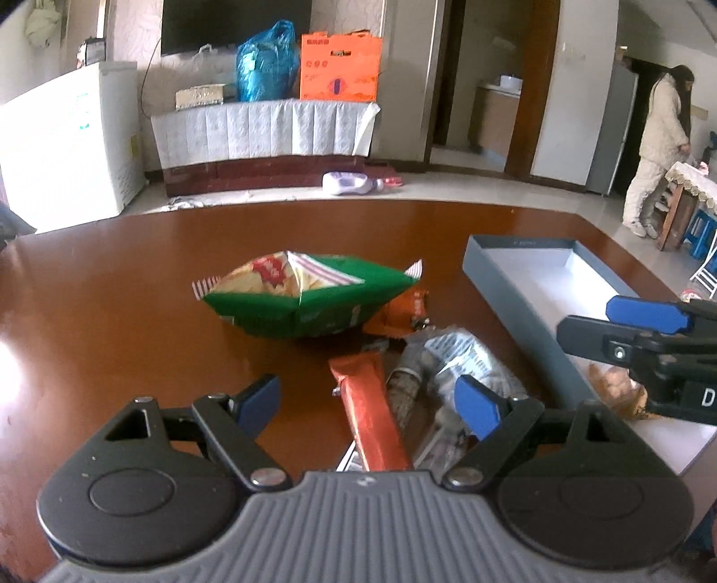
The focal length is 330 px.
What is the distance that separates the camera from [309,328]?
219 mm

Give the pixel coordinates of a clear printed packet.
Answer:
(461, 363)

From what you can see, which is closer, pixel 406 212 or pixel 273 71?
pixel 406 212

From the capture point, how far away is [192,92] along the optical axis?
4.294ft

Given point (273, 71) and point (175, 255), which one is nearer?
point (175, 255)

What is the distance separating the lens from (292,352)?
0.805 feet

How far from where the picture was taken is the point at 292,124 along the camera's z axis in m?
1.548

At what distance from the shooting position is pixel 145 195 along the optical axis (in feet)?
5.402

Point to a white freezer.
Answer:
(67, 148)

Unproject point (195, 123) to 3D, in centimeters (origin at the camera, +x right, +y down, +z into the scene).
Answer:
(-88.9, -90.1, 140.0)

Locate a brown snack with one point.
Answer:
(614,390)

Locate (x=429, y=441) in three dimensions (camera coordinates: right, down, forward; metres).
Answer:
(0.039, 0.088, 0.187)

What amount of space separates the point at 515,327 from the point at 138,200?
2065mm

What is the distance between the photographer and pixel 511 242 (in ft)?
1.140

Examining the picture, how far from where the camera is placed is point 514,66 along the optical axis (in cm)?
290.0

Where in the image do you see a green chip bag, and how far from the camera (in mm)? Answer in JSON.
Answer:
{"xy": [304, 295], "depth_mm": 201}

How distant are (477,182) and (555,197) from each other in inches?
29.49

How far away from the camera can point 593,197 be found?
275.1cm

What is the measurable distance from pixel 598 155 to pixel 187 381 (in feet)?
12.427

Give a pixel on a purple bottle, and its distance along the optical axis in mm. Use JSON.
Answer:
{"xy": [350, 182], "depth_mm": 1695}

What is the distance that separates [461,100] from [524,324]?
3757mm

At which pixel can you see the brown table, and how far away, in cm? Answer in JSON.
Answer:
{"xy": [112, 292], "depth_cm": 27.7}

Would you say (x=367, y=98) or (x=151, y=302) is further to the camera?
(x=367, y=98)
